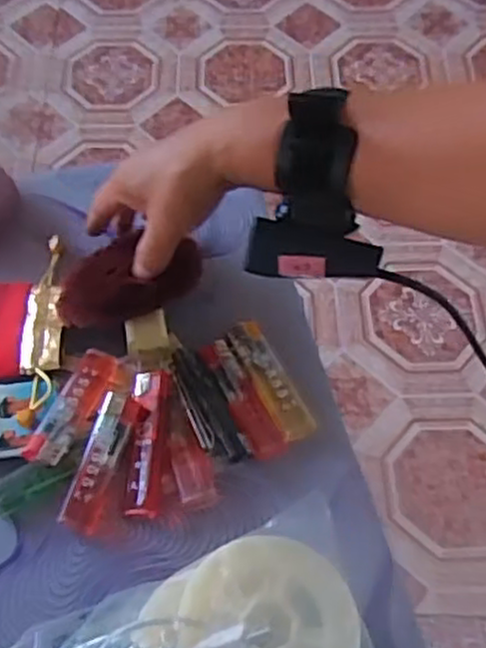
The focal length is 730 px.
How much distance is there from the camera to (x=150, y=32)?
71.18 inches

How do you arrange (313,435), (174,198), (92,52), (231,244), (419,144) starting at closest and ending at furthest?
1. (419,144)
2. (174,198)
3. (313,435)
4. (231,244)
5. (92,52)

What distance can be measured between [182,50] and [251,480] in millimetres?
1548

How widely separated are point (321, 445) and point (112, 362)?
0.14 metres

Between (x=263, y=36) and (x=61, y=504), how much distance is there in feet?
5.29

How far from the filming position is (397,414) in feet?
4.14

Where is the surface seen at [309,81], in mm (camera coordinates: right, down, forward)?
(152, -565, 1767)

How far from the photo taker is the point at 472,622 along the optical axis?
108.8 cm

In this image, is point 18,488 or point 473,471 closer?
point 18,488

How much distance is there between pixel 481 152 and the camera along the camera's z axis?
32.9 cm

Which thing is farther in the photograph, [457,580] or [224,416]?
[457,580]

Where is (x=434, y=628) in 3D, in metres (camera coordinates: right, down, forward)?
(0.285, 0.455, 1.084)

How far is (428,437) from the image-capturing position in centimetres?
124.6

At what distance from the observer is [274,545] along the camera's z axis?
1.164 ft

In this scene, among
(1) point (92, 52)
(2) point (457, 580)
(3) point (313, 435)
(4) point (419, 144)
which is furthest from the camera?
(1) point (92, 52)

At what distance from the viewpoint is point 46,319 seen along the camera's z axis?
46.6 centimetres

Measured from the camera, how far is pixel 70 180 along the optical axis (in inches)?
21.48

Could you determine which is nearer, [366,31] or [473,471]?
[473,471]

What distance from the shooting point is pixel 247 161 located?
14.85 inches

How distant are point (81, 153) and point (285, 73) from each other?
51.6 centimetres

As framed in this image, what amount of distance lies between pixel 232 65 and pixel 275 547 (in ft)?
5.05

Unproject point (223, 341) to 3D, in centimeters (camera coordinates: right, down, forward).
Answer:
(-1.3, 1.2, 46.7)

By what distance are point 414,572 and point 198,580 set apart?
2.812 feet
